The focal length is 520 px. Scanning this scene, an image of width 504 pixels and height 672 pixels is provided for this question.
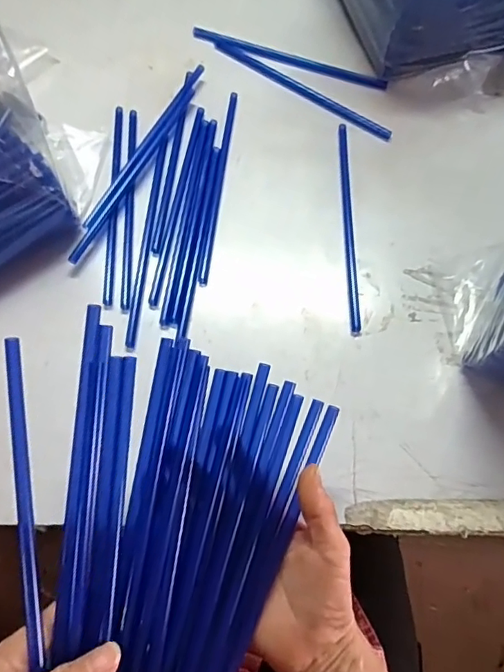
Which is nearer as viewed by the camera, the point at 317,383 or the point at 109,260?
the point at 317,383

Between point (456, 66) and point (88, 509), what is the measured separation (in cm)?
60.0

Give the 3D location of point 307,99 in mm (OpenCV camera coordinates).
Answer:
(63, -270, 588)

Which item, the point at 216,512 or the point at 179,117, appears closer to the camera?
the point at 216,512

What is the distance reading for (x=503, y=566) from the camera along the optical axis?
107.5 cm

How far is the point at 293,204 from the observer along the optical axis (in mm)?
530

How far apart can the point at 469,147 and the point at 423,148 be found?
5.1 cm

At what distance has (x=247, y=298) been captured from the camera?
47.8 cm

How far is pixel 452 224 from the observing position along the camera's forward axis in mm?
507

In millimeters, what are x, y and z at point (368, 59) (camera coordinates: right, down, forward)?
(137, -324, 605)

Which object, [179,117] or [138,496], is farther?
[179,117]

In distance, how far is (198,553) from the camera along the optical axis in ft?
1.038

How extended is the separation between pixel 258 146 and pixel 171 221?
13.6 centimetres

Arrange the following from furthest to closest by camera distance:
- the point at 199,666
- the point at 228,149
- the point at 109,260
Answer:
1. the point at 228,149
2. the point at 109,260
3. the point at 199,666

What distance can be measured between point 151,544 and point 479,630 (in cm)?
102.5

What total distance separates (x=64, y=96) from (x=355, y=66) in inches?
13.32

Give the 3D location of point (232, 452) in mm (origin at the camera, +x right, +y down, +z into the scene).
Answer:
(-13, 77, 340)

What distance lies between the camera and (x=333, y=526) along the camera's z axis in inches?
12.43

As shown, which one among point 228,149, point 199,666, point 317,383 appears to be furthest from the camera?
point 228,149

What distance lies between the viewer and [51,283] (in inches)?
18.71

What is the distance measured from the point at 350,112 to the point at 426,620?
39.78 inches

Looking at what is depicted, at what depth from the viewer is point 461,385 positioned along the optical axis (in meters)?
0.434

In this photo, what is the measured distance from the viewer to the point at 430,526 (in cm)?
38.7
